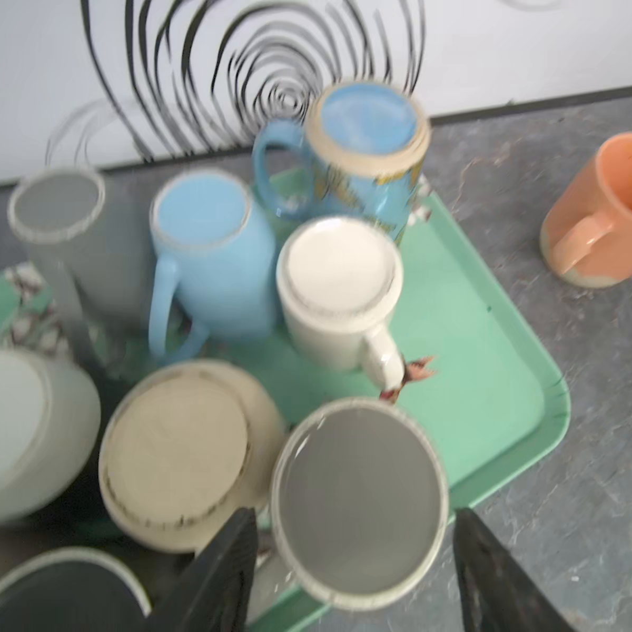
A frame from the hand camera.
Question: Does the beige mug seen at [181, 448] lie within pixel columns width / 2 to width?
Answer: no

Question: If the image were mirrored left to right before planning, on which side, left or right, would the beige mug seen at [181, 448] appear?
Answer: right

